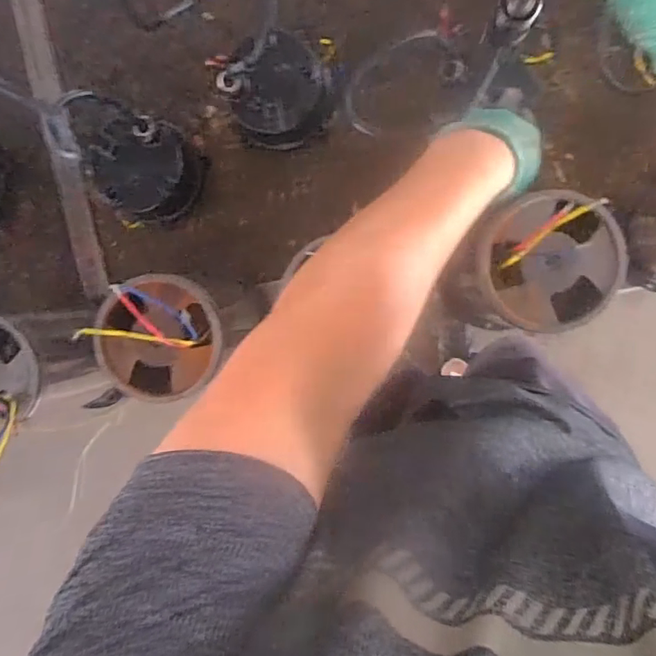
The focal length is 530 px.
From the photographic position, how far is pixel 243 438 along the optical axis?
0.284 m

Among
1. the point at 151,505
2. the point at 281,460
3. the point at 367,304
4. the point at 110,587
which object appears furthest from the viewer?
the point at 367,304

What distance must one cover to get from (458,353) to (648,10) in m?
1.193

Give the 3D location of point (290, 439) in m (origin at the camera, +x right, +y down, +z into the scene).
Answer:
(-0.020, 0.062, 0.291)

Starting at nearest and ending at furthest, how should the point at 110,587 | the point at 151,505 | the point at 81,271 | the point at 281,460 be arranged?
1. the point at 110,587
2. the point at 151,505
3. the point at 281,460
4. the point at 81,271

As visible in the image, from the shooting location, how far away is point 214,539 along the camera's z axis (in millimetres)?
239

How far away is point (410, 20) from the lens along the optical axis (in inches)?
24.32

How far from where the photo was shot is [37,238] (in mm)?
732

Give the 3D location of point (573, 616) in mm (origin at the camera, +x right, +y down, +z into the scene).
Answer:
(112, 132, 241)

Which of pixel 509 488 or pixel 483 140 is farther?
pixel 483 140

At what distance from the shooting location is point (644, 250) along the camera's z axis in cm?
61.6

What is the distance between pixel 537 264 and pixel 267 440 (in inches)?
11.30

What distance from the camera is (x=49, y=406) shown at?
2.082 feet

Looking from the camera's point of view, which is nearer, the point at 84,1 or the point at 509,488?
the point at 509,488

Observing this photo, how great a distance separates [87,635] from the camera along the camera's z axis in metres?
0.210

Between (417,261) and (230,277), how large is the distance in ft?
1.231

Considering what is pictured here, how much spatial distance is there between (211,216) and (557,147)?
0.425 metres

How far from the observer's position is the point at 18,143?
68.0 cm

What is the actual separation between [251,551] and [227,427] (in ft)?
0.222

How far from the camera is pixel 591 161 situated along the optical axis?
2.023ft

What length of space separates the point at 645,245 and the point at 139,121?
0.593m

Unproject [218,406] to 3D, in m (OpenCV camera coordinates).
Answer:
(-0.060, 0.043, 0.288)
